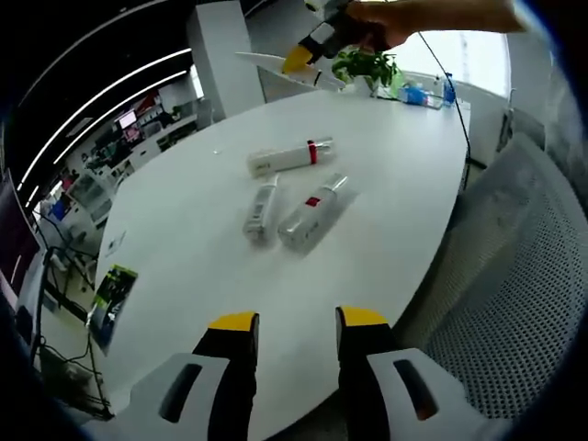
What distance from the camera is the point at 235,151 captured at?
0.496 m

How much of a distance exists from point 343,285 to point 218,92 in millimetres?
2881

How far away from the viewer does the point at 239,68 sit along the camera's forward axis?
2.082 metres

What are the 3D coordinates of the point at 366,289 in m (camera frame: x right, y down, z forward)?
(0.064, 0.064, 0.166)

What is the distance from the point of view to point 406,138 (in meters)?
0.394

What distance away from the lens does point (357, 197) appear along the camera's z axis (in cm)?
26.1

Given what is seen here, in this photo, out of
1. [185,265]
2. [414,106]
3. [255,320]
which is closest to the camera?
[255,320]

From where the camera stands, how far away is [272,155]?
33.2 centimetres

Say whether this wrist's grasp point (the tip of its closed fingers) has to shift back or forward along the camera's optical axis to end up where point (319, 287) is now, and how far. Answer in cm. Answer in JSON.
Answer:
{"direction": "forward", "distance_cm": 5.4}

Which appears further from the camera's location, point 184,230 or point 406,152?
point 406,152

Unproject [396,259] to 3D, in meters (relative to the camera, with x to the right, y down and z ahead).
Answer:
(0.102, 0.040, 0.182)

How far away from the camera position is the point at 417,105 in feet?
2.180

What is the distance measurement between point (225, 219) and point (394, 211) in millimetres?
239

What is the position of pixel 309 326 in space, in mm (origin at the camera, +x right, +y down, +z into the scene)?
(10, 91, 151)

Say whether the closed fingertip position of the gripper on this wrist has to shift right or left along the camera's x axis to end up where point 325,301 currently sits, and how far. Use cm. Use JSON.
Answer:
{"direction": "right", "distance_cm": 2.8}

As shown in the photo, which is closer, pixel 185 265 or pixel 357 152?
pixel 185 265

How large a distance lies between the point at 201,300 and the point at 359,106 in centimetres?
84.1

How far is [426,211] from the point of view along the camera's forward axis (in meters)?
0.219

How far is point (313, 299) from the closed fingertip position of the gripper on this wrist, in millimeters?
53

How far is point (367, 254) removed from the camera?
19.5 cm

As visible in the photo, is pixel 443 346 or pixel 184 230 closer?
pixel 443 346

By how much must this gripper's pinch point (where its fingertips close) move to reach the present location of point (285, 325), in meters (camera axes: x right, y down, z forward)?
(-0.008, 0.042, 0.031)

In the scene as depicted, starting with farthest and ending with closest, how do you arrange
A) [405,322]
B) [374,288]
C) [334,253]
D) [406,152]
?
[406,152] > [334,253] > [374,288] > [405,322]

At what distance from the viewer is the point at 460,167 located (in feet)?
0.911

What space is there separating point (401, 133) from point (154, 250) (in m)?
0.596

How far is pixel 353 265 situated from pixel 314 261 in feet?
0.132

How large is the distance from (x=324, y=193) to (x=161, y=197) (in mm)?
403
